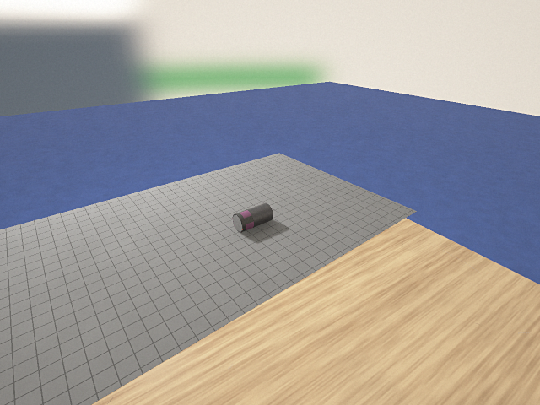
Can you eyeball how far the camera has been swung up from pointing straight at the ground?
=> 61 deg.
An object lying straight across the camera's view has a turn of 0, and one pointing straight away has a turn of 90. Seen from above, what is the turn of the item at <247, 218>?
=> 37 deg.
